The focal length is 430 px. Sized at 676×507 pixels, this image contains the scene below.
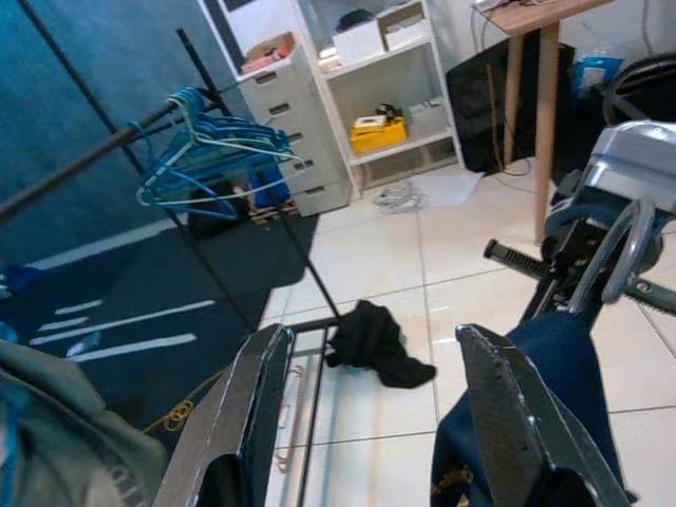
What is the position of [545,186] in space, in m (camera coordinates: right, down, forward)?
(0.600, -0.198, 1.260)

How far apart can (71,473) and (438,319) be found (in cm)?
109.6

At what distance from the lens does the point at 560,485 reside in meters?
0.067

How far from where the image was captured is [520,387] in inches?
3.12

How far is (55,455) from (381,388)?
35.66 inches

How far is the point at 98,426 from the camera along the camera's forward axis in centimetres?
46.6

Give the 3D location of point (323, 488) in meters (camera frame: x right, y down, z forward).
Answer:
(-0.045, 0.576, 1.044)

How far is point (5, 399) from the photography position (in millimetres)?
396

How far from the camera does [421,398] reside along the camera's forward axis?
3.782 feet

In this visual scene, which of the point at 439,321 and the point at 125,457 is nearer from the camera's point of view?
the point at 125,457

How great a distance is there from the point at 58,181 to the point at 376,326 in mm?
943

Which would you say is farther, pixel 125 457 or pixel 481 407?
pixel 125 457

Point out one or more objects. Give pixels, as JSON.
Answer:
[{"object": "navy garment", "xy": [539, 359]}]

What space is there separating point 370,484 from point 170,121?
919 mm

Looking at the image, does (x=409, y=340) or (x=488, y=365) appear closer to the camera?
(x=488, y=365)

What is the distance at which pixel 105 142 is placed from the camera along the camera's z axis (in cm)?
57.1

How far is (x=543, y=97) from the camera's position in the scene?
114.4 cm

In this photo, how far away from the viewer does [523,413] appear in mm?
75
